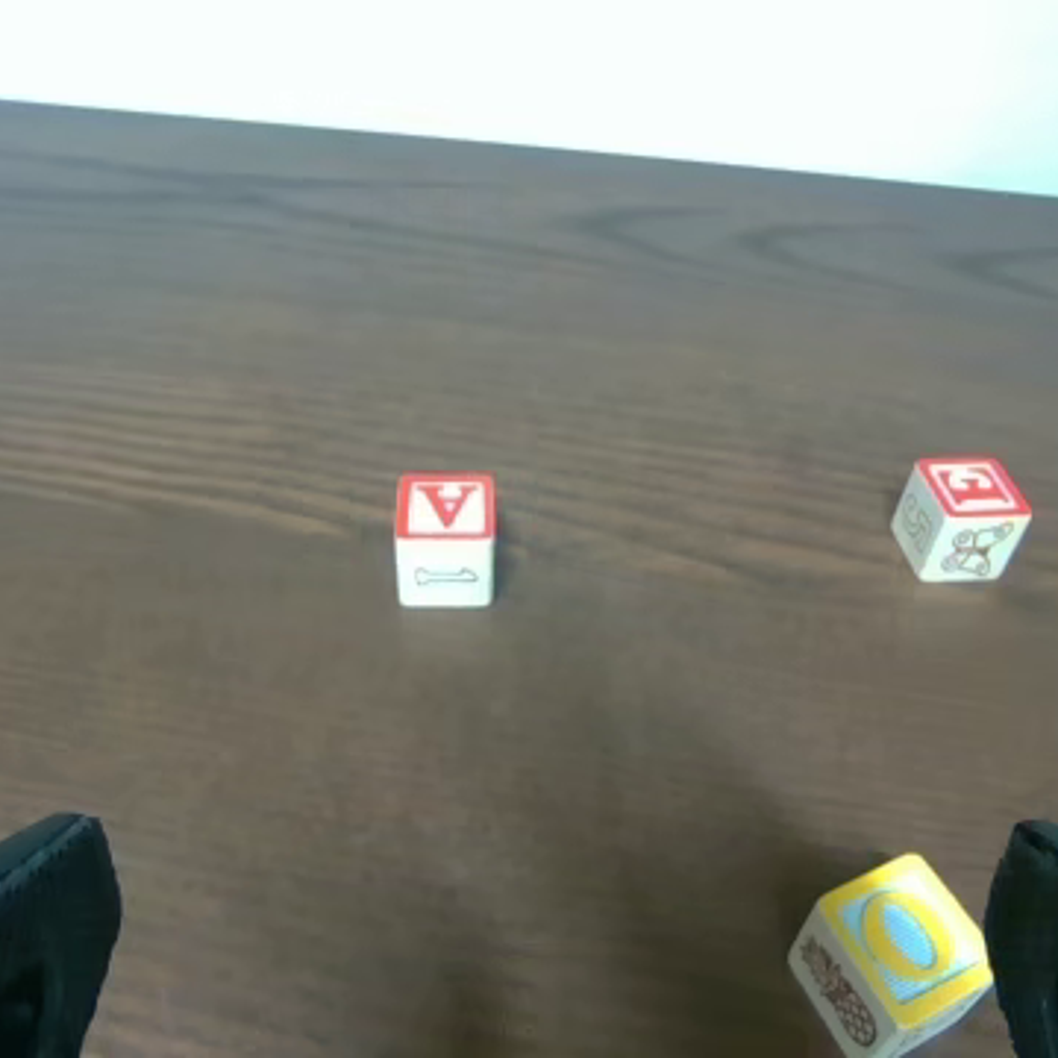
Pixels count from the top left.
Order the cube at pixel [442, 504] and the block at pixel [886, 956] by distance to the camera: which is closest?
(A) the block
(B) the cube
(A)
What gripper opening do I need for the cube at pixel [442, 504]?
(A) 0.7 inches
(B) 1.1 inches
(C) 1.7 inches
(B)
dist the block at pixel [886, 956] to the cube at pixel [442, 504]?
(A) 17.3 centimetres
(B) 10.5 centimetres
(A)
